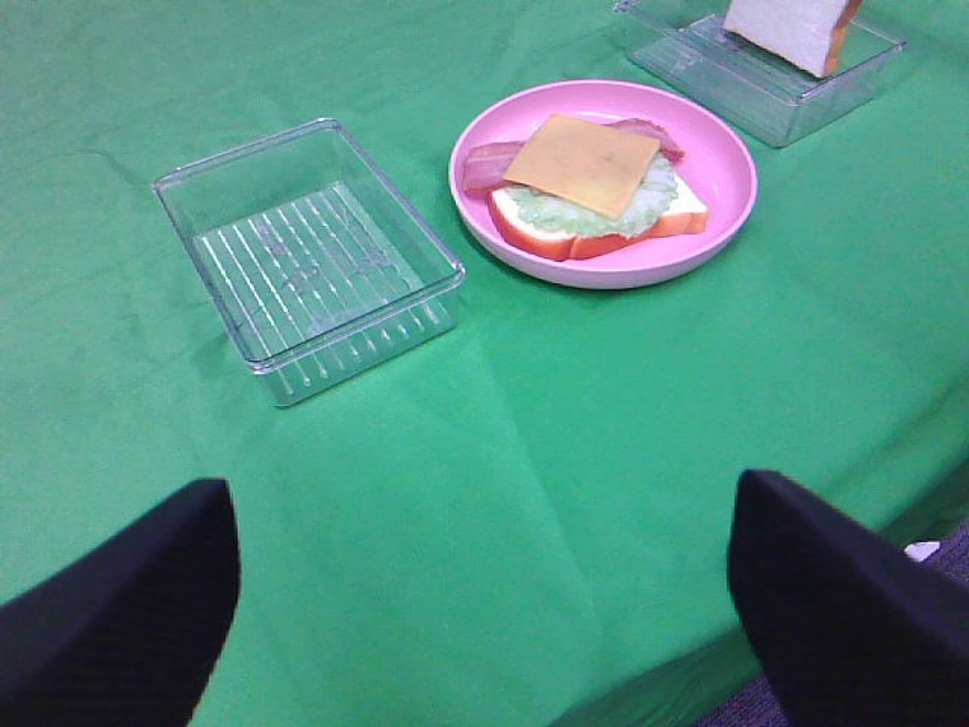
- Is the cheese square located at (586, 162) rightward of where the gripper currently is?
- yes
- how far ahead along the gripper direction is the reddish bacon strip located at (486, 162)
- Projected onto the approach axis, the distance from the fingertips to the reddish bacon strip located at (486, 162) comes to 439 millimeters.
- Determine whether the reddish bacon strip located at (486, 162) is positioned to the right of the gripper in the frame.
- yes
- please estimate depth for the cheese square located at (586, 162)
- From the lens, the cheese square located at (586, 162) is about 518 millimeters away.
